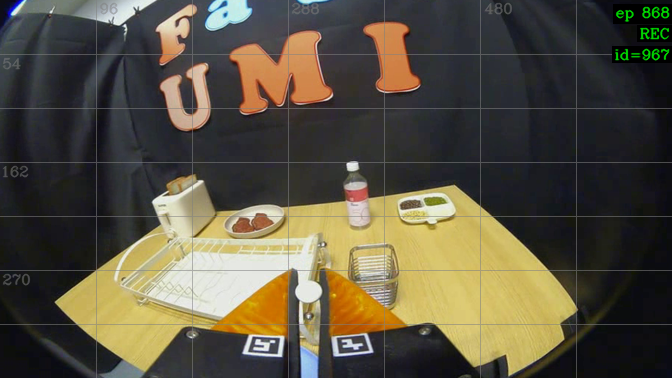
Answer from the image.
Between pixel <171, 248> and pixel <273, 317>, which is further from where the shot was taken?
I'd go with pixel <171, 248>.
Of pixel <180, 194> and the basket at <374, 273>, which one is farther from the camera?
Pixel <180, 194> is deeper.
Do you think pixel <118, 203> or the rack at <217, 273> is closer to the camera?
It's the rack at <217, 273>.
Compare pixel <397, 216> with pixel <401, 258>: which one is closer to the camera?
Pixel <401, 258> is closest.
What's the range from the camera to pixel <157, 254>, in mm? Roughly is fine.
It's 417mm away.
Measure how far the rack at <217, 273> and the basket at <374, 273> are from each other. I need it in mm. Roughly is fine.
Best guess: 329mm.
